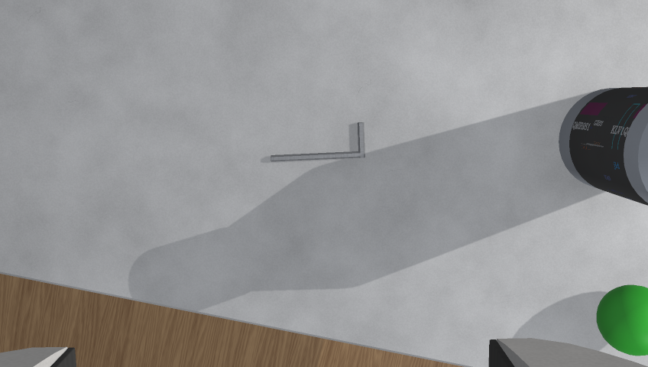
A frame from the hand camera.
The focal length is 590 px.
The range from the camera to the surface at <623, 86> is thirty-four centimetres.
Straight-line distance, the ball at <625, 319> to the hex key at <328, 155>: nineteen centimetres.
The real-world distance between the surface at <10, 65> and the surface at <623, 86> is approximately thirty-five centimetres.
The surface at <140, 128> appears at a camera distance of thirty-four centimetres.
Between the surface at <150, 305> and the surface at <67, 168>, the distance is eighty centimetres.
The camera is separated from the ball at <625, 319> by thirty-three centimetres.
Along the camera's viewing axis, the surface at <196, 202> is thirty-five centimetres out.
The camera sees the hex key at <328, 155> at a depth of thirty-four centimetres.
